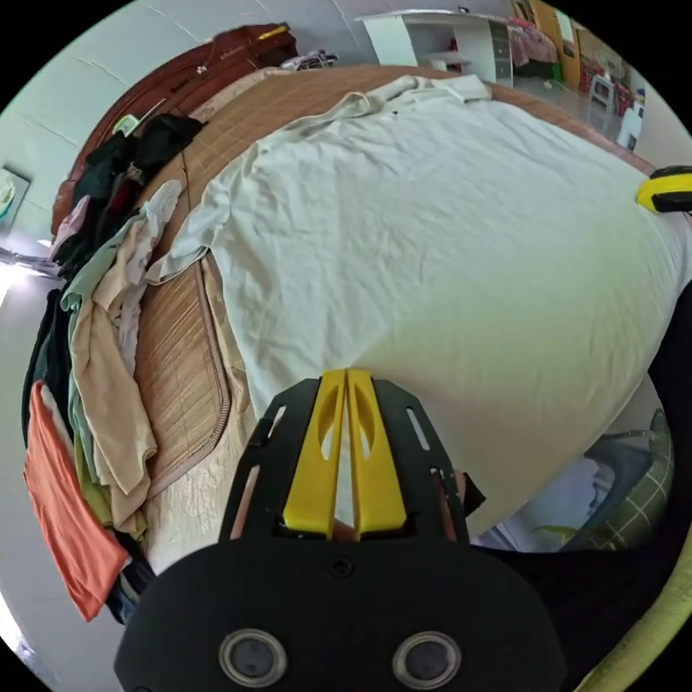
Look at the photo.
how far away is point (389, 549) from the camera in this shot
Roughly 4.3 centimeters.
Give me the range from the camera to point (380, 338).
Roughly 18.7 centimeters.
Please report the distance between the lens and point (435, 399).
Roughly 15.2 centimeters.
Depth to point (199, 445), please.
Roughly 22.9 centimeters.
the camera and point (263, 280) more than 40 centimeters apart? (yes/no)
No.
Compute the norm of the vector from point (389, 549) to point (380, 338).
Roughly 15.4 centimeters.
